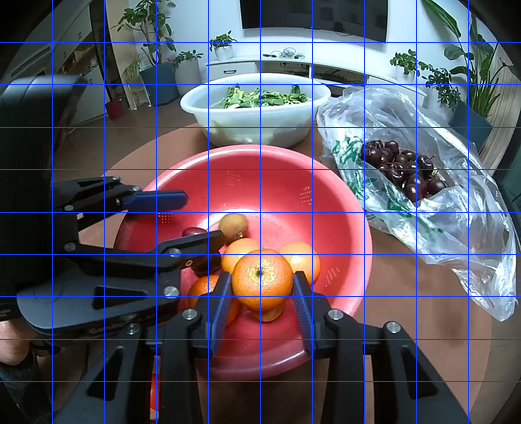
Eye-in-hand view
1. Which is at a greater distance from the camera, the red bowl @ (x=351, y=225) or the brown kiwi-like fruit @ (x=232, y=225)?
The brown kiwi-like fruit.
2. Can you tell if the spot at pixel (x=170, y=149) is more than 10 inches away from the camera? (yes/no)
Yes.
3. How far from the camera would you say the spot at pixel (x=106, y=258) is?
2.8 inches.
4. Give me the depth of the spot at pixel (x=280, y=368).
3.2 inches.
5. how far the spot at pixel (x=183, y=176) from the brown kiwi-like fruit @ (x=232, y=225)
2.8 inches.
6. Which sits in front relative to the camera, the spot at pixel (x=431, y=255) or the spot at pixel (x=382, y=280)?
The spot at pixel (x=431, y=255).
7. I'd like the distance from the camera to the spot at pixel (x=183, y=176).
7.1 inches.
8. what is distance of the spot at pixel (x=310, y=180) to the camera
6.6 inches.
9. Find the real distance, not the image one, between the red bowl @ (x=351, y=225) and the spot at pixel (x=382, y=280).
3.0 inches.
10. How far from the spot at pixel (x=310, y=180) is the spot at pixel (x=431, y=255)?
5.1 inches.
